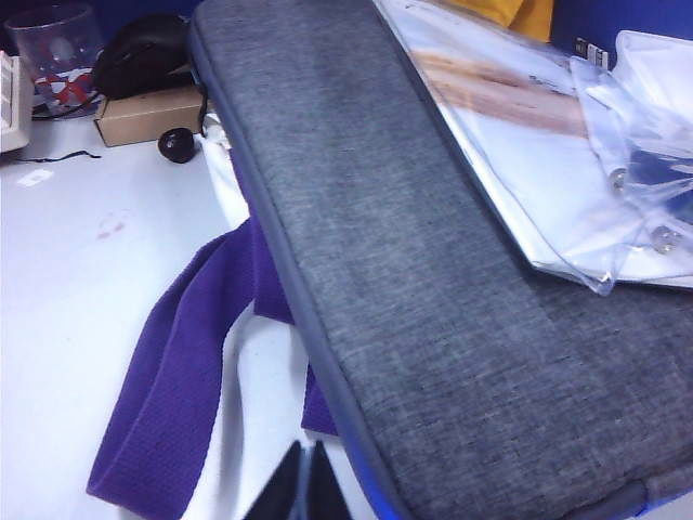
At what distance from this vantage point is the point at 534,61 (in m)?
0.34

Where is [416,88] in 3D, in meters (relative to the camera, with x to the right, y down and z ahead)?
(0.036, -0.096, 0.278)

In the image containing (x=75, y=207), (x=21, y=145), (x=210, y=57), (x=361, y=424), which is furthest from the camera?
(x=21, y=145)

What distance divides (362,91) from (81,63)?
36.7 centimetres

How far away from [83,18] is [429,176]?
443mm

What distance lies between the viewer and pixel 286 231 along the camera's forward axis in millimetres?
204

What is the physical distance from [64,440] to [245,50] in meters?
0.25

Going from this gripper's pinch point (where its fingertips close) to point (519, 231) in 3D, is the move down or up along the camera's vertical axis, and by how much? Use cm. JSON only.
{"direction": "up", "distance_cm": 4.6}

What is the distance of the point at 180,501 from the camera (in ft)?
0.61

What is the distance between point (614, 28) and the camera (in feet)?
1.29

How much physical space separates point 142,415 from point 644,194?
8.11 inches

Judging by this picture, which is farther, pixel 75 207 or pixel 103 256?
pixel 75 207

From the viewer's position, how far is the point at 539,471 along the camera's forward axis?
12.7cm

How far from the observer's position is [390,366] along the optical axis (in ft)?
0.50

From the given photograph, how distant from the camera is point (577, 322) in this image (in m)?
0.16

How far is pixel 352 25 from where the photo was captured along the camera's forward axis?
1.106 ft

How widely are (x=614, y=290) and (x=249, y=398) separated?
166mm

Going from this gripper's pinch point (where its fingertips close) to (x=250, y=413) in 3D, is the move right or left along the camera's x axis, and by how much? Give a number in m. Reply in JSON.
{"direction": "left", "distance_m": 0.039}

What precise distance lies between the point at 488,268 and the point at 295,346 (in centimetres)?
12.2

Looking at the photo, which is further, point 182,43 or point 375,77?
point 182,43

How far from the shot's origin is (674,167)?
0.668 feet

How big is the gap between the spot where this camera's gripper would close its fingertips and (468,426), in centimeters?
5.9

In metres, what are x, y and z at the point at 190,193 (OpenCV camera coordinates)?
(-0.128, -0.051, 0.387)

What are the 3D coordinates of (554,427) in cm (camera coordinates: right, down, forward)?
(5.6, 4.6, 13.6)

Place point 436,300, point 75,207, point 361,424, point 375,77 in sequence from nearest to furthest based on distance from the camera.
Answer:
point 361,424, point 436,300, point 375,77, point 75,207

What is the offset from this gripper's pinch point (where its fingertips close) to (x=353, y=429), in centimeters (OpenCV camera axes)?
(0.9, 1.2, 4.7)

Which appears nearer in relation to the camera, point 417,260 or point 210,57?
point 417,260
